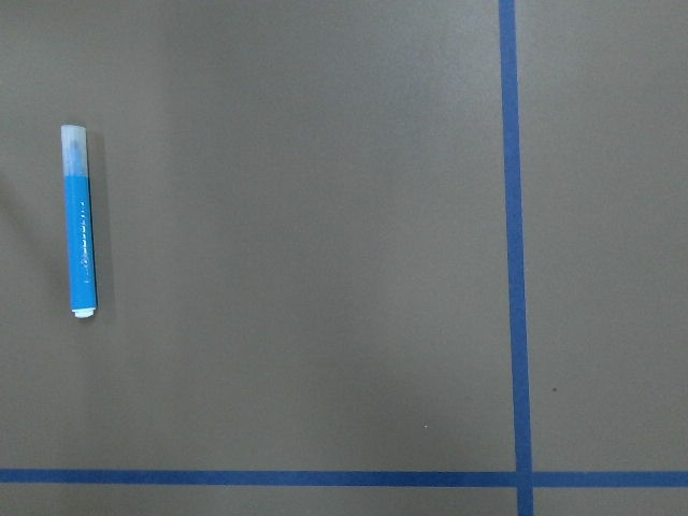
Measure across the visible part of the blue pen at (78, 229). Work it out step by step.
Physical size ~ 13.2 cm
Edge pixels: (72, 126), (84, 316)
Apparent size = sqrt((84 - 72)**2 + (316 - 126)**2) = 190 px
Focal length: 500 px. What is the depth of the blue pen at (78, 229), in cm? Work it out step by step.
Distance from the camera = focal length * physical size / apparent size = 500 * 13.2 / 190 = 34.7 cm
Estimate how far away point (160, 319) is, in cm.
34.7
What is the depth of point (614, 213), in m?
0.314
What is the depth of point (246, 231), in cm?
34.1
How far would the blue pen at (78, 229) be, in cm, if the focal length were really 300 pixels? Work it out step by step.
Distance from the camera = focal length * physical size / apparent size = 300 * 13.2 / 190 = 20.8 cm
